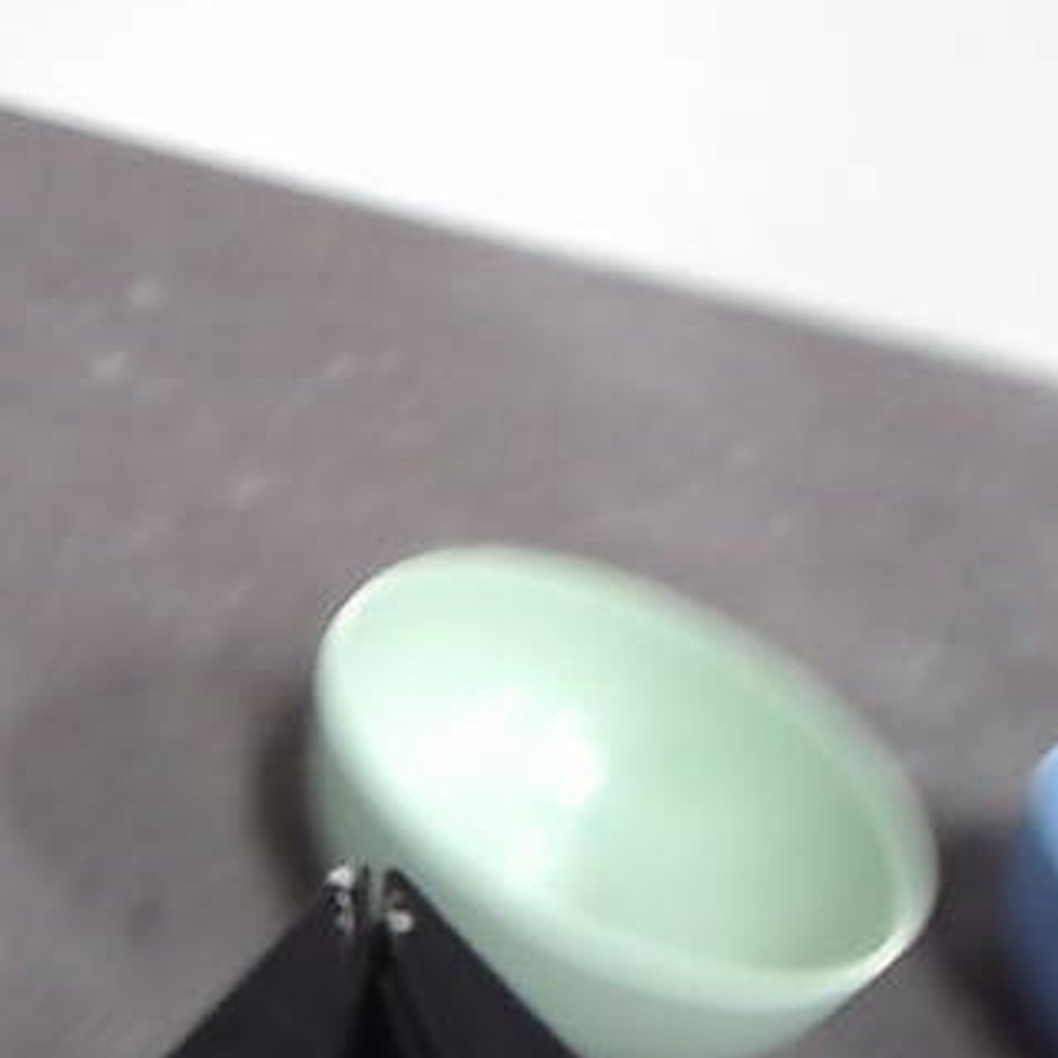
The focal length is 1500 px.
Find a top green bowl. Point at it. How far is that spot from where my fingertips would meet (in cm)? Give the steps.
Where the fingertips would meet: at (368, 923), depth ≈ 13.3 cm
Top green bowl: at (671, 840), depth ≈ 37.5 cm
Forward = object depth - fingertip depth = 37.5 - 13.3 = 24.2 cm
Right of the fingertips ≈ 7.5 cm
Down from the fingertips ≈ 2.8 cm
Distance = √(forward² + right² + down²) = √(24.2² + 7.5² + 2.8²) = 25.5 cm
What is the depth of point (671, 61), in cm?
78.4
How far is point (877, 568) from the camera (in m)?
0.617
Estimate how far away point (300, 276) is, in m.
0.672
